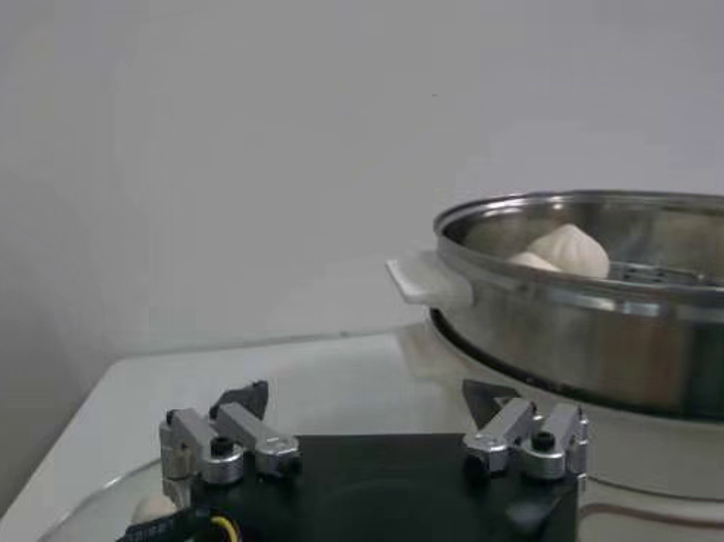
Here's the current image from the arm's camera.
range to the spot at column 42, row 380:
26 inches
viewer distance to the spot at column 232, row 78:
23 inches
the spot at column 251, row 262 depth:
26 inches
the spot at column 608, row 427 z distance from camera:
11 inches
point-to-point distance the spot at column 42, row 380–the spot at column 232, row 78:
20 inches
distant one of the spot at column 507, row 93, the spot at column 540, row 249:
The spot at column 507, row 93
